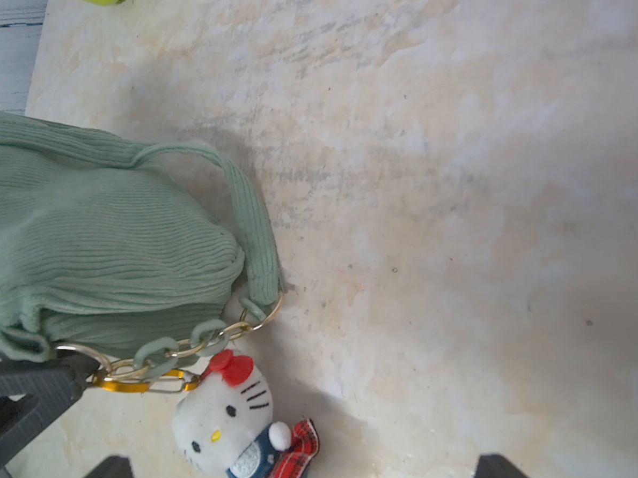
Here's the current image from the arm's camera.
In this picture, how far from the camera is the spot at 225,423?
17.0 cm.
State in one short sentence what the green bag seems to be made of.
It seems to be made of ribbed fabric.
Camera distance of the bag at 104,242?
17.3 cm.
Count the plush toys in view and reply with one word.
One
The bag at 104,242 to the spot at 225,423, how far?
10.2 cm.
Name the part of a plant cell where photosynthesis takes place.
The chloroplast
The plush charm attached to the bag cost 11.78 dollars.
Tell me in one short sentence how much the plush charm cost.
The plush charm cost 11.78 dollars.
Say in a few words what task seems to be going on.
Handling a bag by its clip
